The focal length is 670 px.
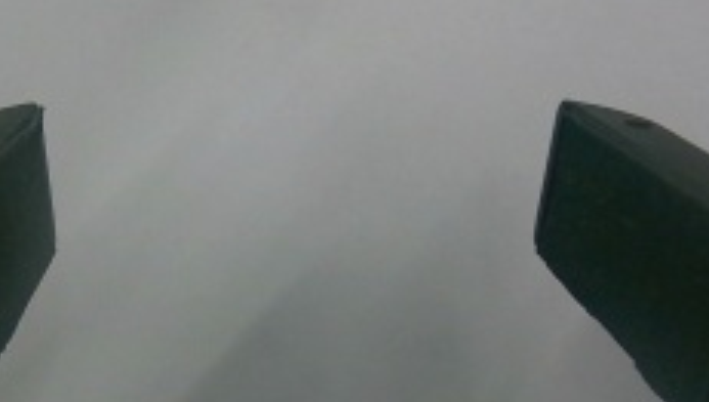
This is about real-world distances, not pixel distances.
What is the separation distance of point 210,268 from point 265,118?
40mm

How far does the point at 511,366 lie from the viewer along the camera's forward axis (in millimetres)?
123

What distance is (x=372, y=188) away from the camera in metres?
0.143

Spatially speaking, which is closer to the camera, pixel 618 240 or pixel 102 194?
pixel 618 240

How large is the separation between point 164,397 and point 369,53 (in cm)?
9.2

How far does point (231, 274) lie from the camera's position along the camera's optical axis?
135mm

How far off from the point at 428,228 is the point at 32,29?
12.6cm

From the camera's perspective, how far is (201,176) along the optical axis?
0.483 feet

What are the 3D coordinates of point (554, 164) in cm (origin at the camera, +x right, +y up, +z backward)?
(2.8, 0.5, -10.1)

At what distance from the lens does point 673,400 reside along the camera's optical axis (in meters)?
0.085

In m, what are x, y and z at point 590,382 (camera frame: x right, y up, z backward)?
(0.039, -0.030, -0.121)

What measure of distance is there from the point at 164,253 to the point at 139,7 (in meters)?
0.079

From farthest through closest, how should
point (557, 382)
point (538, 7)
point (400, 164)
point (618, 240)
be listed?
point (538, 7) > point (400, 164) > point (557, 382) > point (618, 240)

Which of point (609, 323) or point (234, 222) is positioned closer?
point (609, 323)

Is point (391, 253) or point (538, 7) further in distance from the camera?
point (538, 7)

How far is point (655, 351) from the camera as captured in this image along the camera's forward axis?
87 mm

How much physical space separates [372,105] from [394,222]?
0.031 metres

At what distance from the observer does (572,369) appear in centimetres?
12.2

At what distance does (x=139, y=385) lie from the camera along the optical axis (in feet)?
0.405

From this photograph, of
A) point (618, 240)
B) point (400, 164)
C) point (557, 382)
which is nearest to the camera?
point (618, 240)

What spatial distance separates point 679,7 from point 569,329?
0.085 metres

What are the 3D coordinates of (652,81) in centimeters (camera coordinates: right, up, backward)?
(6.3, 2.6, -15.3)

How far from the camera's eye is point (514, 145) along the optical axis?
146 millimetres
